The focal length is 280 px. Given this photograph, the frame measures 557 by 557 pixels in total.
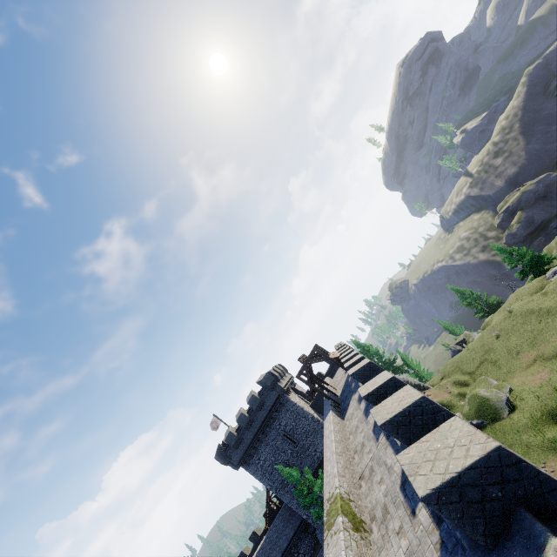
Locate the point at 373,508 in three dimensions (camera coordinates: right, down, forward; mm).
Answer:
(3130, 7562, 9148)

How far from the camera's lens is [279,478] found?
107 ft

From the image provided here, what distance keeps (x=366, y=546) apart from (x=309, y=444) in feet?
89.9

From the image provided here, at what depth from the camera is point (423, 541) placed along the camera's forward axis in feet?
20.8

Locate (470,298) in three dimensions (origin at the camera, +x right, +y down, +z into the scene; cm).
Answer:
(3146, 321, 4566)

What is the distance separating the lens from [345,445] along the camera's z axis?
48.9 ft

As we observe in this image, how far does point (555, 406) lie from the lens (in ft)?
62.6

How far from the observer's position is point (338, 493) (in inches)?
388

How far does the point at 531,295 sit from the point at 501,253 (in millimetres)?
8577

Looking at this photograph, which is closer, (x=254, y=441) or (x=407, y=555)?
(x=407, y=555)

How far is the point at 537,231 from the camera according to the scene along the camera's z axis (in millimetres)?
68188

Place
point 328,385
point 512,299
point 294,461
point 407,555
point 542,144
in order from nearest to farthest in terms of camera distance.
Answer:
point 407,555 < point 328,385 < point 294,461 < point 512,299 < point 542,144

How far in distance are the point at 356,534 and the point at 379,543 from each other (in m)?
0.64

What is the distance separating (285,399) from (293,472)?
932 centimetres

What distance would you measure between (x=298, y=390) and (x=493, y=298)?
1363 inches

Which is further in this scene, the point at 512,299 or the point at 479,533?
the point at 512,299

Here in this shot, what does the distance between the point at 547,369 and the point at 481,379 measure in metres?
5.47

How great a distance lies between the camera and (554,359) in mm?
22406

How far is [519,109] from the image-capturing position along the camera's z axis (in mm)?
79500

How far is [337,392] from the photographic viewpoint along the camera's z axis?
2830 cm

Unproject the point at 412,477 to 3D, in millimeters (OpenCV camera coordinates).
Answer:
(2063, 3071, 4301)

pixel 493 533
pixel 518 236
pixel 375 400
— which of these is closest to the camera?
pixel 493 533

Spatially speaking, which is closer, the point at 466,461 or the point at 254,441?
the point at 466,461
